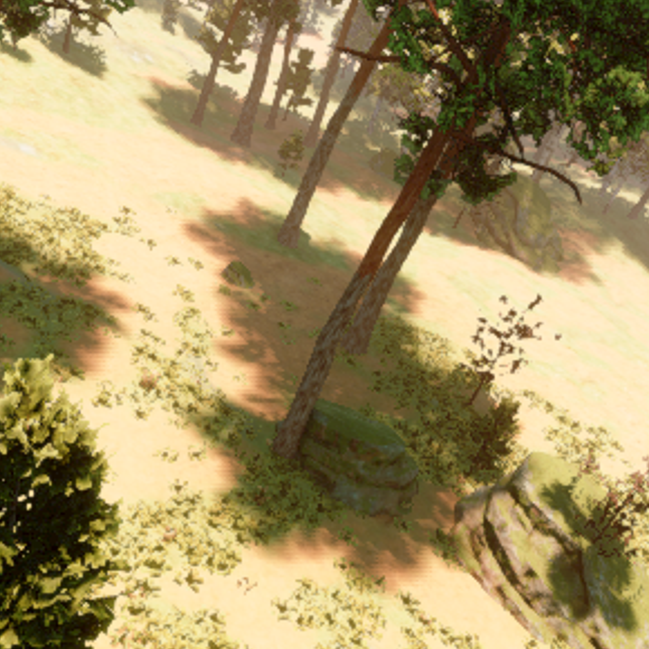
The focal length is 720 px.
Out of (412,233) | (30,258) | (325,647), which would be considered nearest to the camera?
(325,647)

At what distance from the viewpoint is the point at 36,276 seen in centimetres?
2854

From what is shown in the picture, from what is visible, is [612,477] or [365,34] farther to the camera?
[365,34]

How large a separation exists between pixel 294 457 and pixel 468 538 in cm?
696

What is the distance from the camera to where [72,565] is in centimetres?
1139

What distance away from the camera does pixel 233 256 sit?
3789 cm

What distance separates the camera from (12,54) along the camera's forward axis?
144ft

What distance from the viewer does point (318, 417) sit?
26.2 m

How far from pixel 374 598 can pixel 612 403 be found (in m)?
23.3

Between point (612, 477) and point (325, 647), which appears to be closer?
point (325, 647)

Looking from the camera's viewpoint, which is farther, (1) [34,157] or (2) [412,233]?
(1) [34,157]

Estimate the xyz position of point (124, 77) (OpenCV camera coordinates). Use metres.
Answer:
(-14.86, -18.08, 52.35)

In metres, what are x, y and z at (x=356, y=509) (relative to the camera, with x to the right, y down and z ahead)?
(1.09, 6.67, 25.62)

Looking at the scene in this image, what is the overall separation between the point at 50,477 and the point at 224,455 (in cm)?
1437

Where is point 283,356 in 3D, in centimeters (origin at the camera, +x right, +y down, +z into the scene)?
(-197, 153, 3235)

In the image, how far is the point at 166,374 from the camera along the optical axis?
2682 centimetres

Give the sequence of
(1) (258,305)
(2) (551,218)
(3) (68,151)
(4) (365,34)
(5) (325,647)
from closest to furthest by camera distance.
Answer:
1. (5) (325,647)
2. (1) (258,305)
3. (3) (68,151)
4. (2) (551,218)
5. (4) (365,34)

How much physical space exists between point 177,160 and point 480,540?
97.8 feet

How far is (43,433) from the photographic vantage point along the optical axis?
10675mm

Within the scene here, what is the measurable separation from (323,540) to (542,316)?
28.9m

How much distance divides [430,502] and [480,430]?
379 cm

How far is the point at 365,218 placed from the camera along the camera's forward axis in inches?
2115

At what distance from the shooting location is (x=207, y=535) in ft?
71.1
